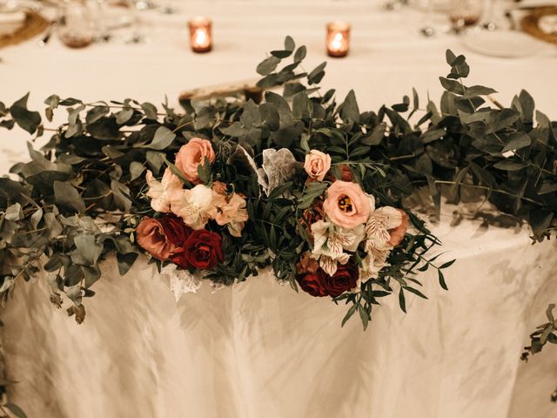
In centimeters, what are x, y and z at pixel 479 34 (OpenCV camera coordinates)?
(49, -43, 142)

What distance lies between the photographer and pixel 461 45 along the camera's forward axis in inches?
55.4

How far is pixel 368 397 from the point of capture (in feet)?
3.36

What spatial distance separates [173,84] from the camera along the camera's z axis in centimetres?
125

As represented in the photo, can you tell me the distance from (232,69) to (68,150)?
50 centimetres

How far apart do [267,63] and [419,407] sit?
653 millimetres

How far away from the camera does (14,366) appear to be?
3.51 feet

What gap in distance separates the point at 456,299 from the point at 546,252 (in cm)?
16

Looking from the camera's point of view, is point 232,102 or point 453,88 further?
point 232,102

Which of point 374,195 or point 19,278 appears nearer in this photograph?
point 374,195

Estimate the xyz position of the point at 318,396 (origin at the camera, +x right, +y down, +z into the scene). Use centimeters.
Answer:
(7, 33, 103)

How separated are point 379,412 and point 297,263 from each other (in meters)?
0.40

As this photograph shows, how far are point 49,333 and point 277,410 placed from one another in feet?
1.37

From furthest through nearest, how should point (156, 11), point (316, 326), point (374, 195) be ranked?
1. point (156, 11)
2. point (316, 326)
3. point (374, 195)

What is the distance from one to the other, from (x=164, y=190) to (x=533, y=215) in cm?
55

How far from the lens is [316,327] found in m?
0.94

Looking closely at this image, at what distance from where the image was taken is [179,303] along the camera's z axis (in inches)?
35.5

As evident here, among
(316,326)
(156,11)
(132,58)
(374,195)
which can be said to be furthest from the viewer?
(156,11)

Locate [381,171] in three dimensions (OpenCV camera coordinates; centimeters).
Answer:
(13, -5, 73)

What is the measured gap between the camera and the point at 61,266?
832 mm

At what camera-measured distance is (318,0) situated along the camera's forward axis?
65.3 inches

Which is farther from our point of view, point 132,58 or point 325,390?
point 132,58

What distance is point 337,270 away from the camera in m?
0.76
